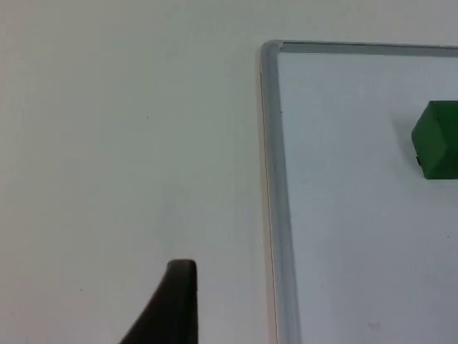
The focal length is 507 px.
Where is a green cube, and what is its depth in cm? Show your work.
Position in the image: (437, 139)
Endpoints: (435, 100), (435, 179)
Apparent size = 179 - 100 = 79 px
True size: about 6.7 cm
Depth = focal length * true size / apparent size = 507 * 6.7 / 79 = 43.0 cm
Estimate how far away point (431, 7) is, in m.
0.59
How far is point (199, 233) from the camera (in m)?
0.42
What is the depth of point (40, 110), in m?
0.48
